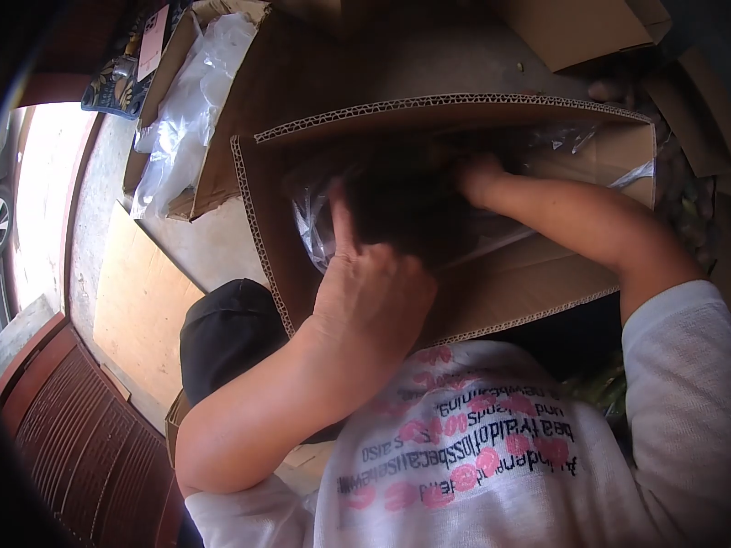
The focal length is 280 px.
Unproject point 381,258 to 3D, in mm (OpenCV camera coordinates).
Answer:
(10, -9, 173)

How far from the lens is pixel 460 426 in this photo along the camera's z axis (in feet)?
0.618

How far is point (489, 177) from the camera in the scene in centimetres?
32.4

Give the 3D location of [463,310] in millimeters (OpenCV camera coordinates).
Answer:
(81, 31, 222)

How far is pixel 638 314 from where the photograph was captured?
0.114 meters

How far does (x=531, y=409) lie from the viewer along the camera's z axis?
6.43 inches

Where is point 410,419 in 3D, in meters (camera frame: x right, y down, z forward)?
(0.034, 0.123, 0.212)

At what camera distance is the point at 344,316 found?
148 mm

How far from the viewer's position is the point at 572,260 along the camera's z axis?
0.904 feet

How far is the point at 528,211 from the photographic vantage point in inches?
9.38

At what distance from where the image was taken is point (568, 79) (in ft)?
1.467

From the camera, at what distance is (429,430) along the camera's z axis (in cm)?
19.9

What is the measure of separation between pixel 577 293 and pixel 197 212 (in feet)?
1.603

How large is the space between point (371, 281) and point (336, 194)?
7.9cm
